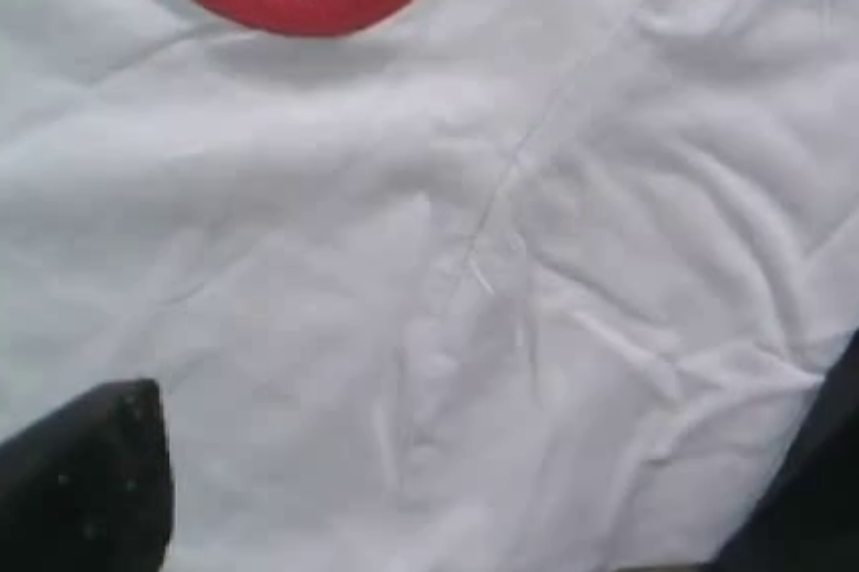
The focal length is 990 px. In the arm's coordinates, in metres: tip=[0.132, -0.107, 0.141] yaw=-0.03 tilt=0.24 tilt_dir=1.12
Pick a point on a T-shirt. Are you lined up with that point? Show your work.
T-shirt: pixel (448, 111)
Where the gripper would land: (504, 229)
Gap right in the image ≈ -0.015 m
Gap up in the image ≈ 0.033 m
Image right, in the arm's axes = (cos(yaw), sin(yaw)) = (cos(-0.03), sin(-0.03)) = (1.000, -0.030)
Image up, in the arm's axes = (-sin(yaw), cos(yaw)) = (0.030, 1.000)
Move = gap right · image right + gap up · image up = -0.015 · (1.000, -0.030) + 0.033 · (0.030, 1.000) = (-0.014, 0.033) m
New position = tip + move = (0.132, -0.107) + (-0.014, 0.033) = (0.118, -0.074) m
Length of the move = √((-0.014)² + 0.033²) = 0.036 m
Lined up (within 0.02 m)? 0.036 ≥ 0.02, so no
